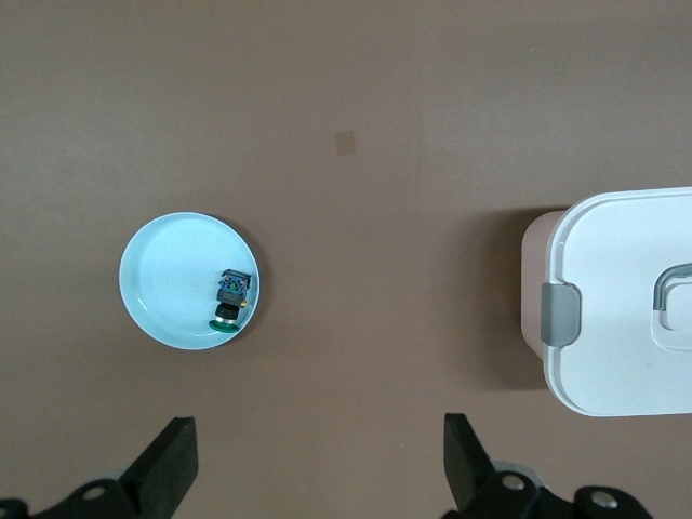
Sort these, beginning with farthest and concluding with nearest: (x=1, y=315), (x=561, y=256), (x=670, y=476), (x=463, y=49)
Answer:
(x=670, y=476) > (x=1, y=315) > (x=463, y=49) > (x=561, y=256)

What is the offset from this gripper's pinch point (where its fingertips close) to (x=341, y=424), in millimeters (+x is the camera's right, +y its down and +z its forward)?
(-2, 169, 439)

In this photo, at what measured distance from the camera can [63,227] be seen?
557 millimetres

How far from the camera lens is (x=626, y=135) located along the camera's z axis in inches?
21.34

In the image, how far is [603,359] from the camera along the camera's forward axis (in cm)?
42.9

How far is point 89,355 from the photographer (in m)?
0.59

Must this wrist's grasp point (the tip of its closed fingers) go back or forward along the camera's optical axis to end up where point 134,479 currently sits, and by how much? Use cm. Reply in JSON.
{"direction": "back", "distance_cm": 5.1}

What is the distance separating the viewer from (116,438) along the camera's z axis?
0.61m

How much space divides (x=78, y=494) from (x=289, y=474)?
57.4cm

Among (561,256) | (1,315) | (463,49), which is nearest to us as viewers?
(561,256)

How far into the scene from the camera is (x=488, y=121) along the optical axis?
1.767ft

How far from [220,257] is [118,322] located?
173 millimetres

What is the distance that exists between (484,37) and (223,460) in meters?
0.68

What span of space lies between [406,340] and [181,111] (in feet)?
1.39

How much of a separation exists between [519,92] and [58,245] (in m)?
0.64

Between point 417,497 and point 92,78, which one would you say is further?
point 417,497

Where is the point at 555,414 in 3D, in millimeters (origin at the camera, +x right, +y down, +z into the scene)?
(298, 218, 603)

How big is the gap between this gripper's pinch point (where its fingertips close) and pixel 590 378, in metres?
0.38

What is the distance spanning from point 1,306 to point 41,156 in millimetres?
217

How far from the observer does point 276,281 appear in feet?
1.87

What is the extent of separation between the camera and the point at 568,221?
41.0 centimetres

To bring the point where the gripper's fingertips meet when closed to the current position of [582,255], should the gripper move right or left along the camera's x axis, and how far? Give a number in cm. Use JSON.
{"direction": "right", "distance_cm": 24.1}

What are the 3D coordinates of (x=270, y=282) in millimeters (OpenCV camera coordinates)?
(-107, 25, 570)

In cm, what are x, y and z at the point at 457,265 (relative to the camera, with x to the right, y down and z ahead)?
(14.7, 0.2, 56.8)

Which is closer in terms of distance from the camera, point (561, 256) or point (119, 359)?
point (561, 256)

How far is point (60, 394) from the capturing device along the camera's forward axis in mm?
594
